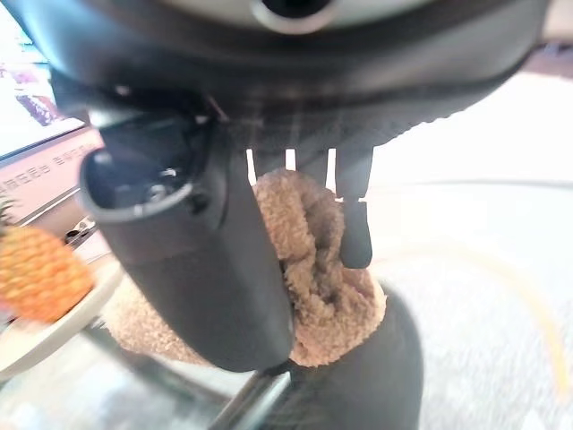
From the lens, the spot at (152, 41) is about 4.1 centimeters away.
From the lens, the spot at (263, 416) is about 12.9 centimeters away.
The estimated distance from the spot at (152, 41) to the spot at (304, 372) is 14.2 centimeters.
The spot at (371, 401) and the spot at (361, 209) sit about 9.6 centimeters from each other.
